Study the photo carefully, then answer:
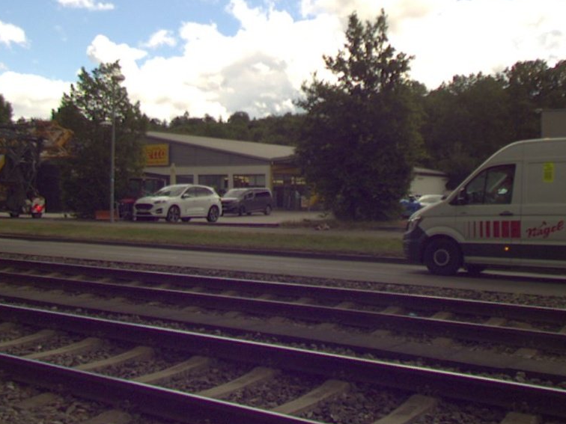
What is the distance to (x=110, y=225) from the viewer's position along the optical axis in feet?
101

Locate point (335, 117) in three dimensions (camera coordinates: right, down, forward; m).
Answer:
(1.76, -3.17, 25.68)

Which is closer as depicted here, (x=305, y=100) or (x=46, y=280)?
(x=46, y=280)

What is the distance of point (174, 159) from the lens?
2652 inches

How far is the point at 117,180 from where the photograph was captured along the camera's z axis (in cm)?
3454

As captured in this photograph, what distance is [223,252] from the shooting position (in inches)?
811

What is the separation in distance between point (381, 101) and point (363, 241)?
24.2ft

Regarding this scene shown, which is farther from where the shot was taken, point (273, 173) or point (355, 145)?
point (273, 173)

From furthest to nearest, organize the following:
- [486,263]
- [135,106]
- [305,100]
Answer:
[135,106] → [305,100] → [486,263]

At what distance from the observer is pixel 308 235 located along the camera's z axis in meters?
22.8

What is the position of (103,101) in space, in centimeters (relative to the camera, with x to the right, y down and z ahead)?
(-828, -496, 3391)

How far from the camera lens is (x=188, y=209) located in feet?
105

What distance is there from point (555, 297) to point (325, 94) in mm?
16167

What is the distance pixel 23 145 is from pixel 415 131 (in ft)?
43.9

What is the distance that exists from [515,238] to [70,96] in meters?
26.2

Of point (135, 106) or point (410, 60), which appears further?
point (135, 106)

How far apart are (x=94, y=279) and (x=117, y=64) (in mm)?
24817

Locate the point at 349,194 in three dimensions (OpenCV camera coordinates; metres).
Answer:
(2.30, -0.64, 26.46)

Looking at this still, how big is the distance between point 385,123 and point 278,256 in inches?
311

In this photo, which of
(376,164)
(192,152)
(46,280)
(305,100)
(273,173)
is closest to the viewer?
(46,280)

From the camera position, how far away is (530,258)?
13133mm

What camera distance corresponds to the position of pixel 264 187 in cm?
6198

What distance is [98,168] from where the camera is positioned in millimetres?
33577
